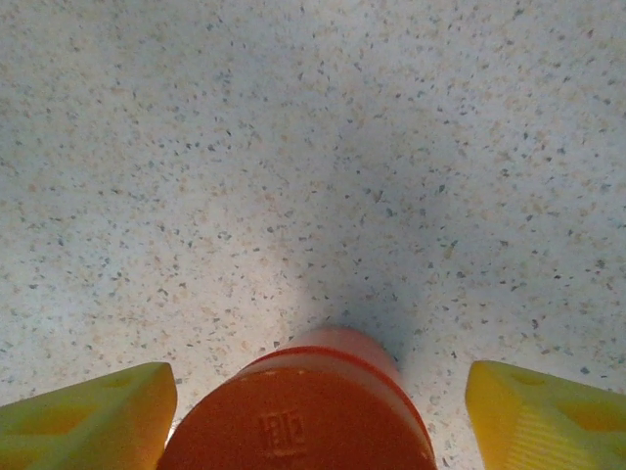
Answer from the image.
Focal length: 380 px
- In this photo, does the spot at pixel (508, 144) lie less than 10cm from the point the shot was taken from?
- no
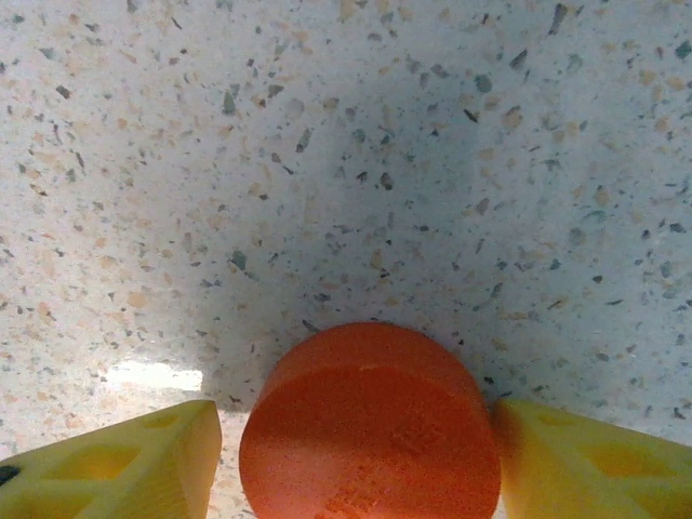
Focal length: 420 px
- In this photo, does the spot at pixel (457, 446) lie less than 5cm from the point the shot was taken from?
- no
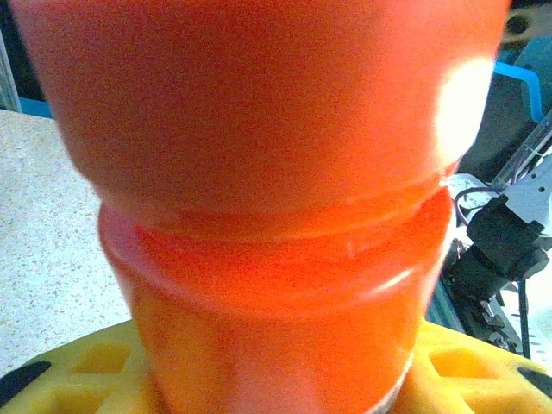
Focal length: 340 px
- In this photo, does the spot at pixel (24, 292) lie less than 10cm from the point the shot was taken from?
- no
